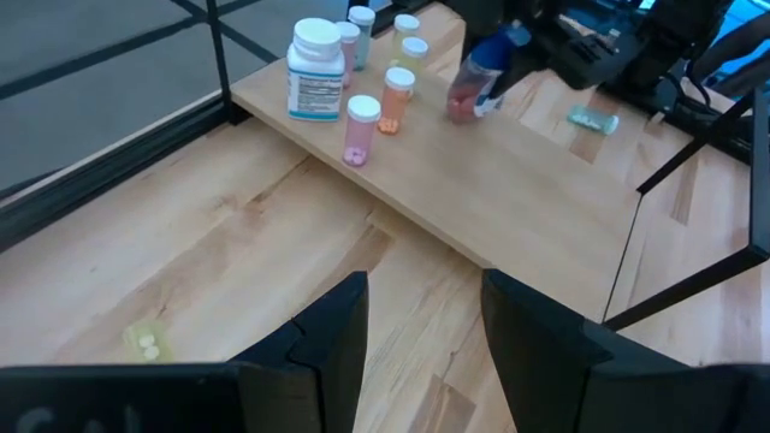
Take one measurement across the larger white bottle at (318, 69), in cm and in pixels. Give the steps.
Physical span ≈ 4.8 cm
Opposite edges: (288, 69), (344, 69)
Apparent span = 344 − 288 = 56 px
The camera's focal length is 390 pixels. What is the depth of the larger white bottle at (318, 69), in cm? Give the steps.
Depth = focal length × physical span / apparent span = 390 × 4.8 / 56 = 33.4 cm
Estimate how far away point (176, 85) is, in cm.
161.4
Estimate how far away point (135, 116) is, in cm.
147.9
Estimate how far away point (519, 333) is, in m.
0.080
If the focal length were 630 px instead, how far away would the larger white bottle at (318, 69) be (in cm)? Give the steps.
Depth = focal length × physical span / apparent span = 630 × 4.8 / 56 = 54.0 cm
